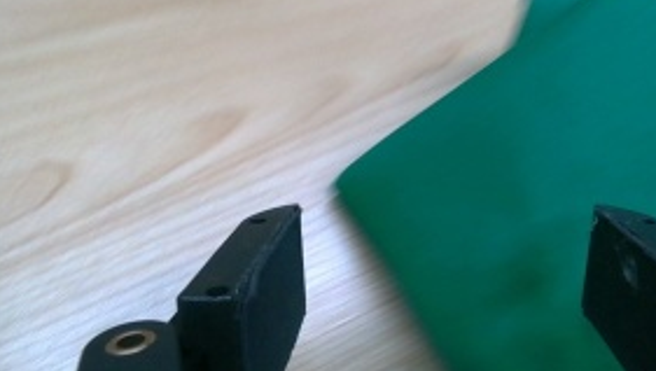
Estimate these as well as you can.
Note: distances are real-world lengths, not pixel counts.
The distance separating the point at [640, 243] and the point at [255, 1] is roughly 15.7 centimetres.
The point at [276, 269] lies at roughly 8.4 centimetres from the camera.
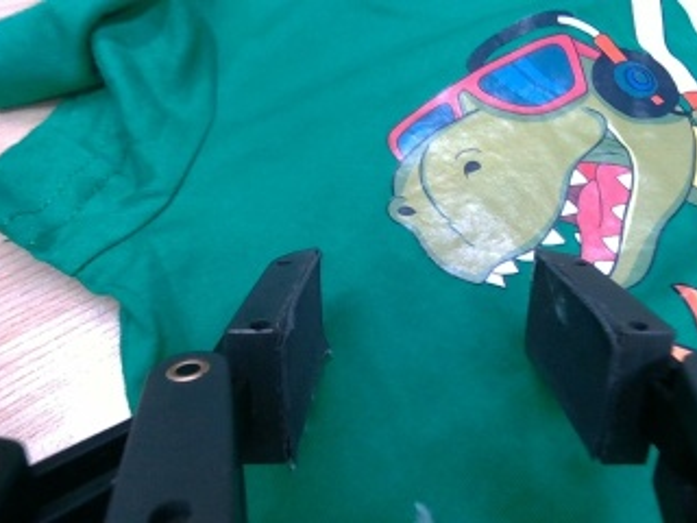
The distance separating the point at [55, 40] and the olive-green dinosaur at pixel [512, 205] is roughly 13.1 centimetres.
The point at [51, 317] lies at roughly 11.4 centimetres from the camera.
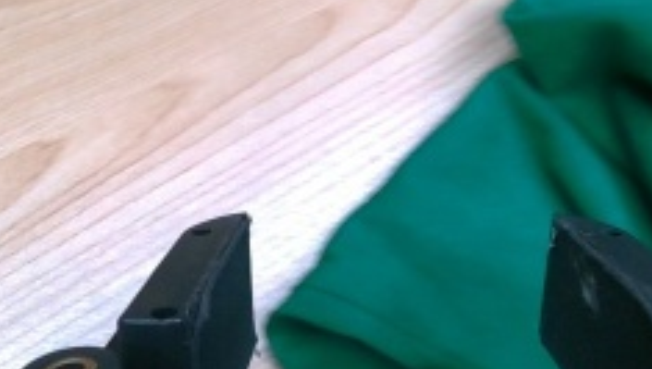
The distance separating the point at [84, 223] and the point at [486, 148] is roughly 9.9 centimetres.
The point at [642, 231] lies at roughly 13.7 centimetres from the camera.
